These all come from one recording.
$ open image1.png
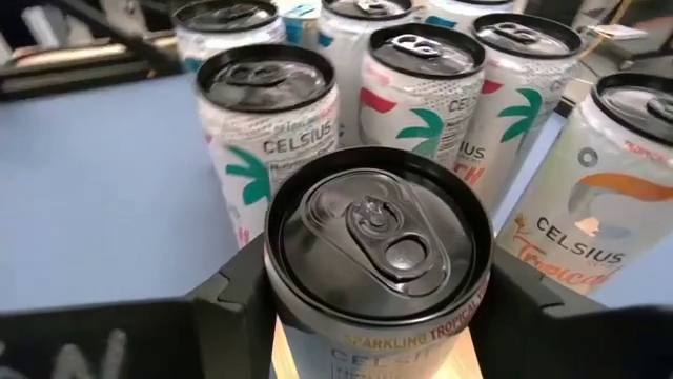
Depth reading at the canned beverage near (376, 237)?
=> ~86 millimetres
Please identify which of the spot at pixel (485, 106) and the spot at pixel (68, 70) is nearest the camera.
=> the spot at pixel (485, 106)
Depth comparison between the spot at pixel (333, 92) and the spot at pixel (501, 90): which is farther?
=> the spot at pixel (501, 90)
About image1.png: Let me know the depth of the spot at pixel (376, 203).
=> ~93 millimetres
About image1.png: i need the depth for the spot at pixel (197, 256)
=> ~297 millimetres
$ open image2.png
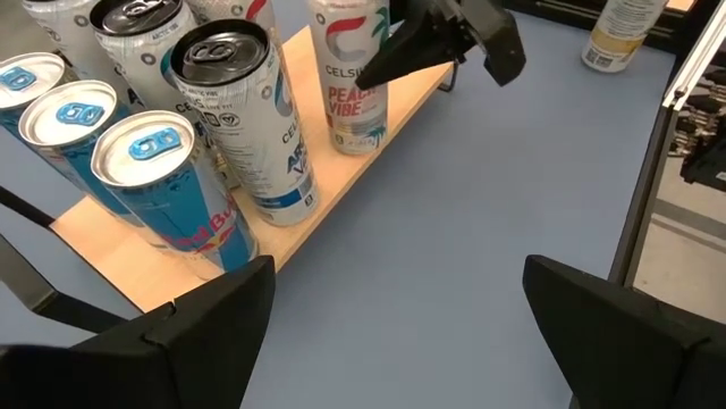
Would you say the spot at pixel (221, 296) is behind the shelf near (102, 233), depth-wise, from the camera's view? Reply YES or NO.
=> NO
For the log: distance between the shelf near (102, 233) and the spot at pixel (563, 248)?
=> ~418 millimetres
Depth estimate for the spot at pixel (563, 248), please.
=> ~349 millimetres
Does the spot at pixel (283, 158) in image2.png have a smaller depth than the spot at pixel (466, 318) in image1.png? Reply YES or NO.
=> NO
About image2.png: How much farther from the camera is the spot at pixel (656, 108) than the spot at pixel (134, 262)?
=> ~143 millimetres
